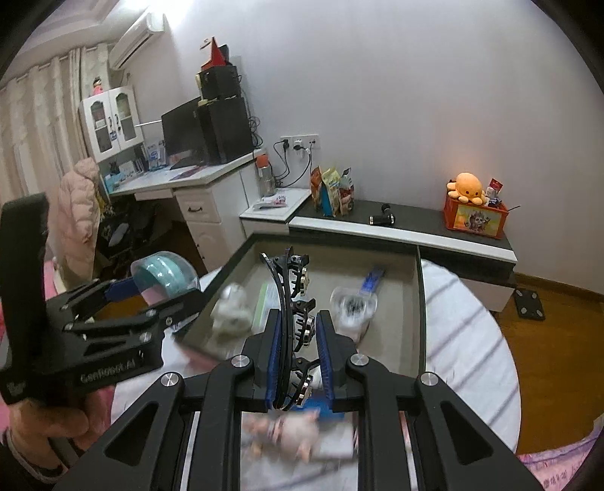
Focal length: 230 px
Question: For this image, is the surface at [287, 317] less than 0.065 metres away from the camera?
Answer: no

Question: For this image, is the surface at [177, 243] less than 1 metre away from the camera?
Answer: no

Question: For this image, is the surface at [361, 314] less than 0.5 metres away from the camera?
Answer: yes

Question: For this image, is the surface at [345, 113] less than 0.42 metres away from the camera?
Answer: no

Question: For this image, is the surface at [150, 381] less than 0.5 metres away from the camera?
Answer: yes

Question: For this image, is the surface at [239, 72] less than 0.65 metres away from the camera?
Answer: no

